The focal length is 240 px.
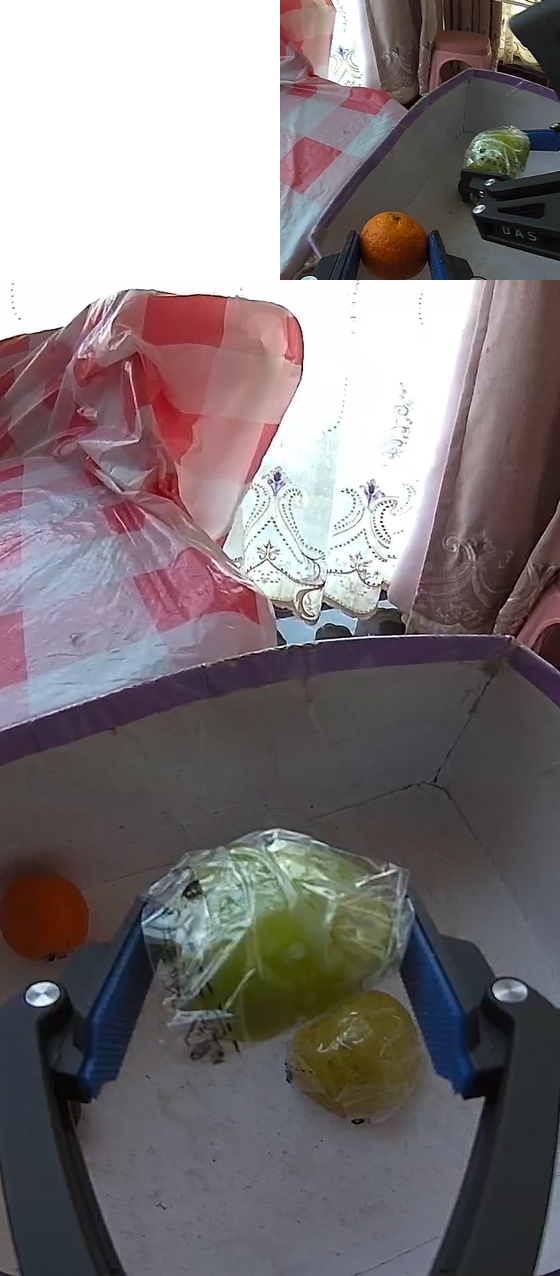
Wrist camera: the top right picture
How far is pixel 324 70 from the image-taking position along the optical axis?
15.21 inches

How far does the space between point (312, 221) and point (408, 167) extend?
0.423 feet

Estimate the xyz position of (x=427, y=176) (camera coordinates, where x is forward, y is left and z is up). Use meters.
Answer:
(0.321, -0.010, -0.050)

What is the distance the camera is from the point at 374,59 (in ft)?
3.55

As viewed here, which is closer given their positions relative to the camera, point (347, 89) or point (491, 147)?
point (491, 147)

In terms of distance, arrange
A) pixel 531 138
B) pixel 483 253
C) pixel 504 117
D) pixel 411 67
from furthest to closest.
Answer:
pixel 411 67, pixel 504 117, pixel 483 253, pixel 531 138

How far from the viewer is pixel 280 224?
0.507 feet

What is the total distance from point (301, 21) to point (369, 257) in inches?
14.24

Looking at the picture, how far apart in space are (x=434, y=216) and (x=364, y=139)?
5.13 inches

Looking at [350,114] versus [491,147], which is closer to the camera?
[491,147]

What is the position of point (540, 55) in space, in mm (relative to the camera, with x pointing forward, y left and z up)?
(71, -41, 30)

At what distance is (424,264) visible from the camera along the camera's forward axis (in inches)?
4.23

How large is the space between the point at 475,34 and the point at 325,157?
1.19 m

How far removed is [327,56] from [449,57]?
2.577 ft

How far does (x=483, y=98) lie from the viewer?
34.2cm

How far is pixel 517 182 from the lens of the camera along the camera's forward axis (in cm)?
12.7

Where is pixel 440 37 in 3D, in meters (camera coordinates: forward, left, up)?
(1.110, -0.111, 0.515)

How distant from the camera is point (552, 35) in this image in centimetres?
6.3

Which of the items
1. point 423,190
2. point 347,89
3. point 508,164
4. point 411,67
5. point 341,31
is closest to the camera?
point 508,164

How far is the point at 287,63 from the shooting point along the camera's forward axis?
29.2 cm

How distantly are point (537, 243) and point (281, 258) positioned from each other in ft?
0.54

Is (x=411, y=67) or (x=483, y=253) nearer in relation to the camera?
(x=483, y=253)

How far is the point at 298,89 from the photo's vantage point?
1.018 feet
